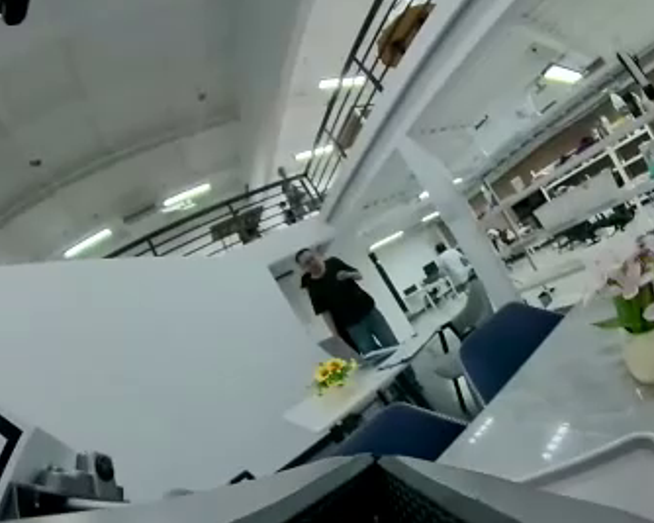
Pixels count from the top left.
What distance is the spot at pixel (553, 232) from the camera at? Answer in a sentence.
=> The z-distance from the camera to the spot at pixel (553, 232) is 208 cm.
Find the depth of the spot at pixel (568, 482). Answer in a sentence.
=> The z-distance from the camera to the spot at pixel (568, 482) is 19 cm.
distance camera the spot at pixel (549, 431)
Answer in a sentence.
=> The spot at pixel (549, 431) sits 30 cm from the camera.
